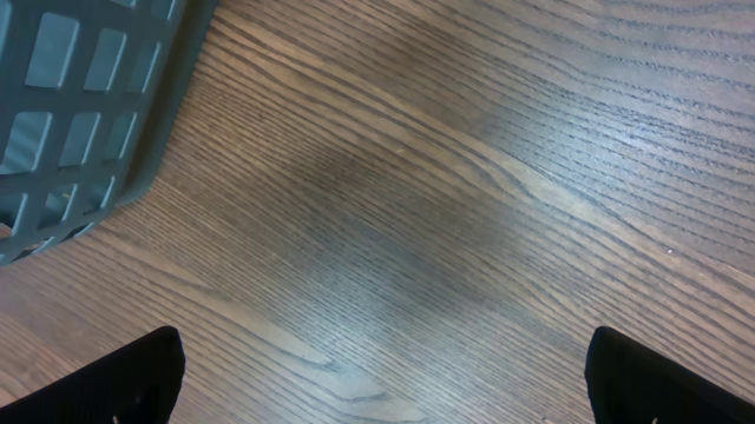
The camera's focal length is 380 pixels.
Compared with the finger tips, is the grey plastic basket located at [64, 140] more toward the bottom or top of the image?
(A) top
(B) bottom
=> A
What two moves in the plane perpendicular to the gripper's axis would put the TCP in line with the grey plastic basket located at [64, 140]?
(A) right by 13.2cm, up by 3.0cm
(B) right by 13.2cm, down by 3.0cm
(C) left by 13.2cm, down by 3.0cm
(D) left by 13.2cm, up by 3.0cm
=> D
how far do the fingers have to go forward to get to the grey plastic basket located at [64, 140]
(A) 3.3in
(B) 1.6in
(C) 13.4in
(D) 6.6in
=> A
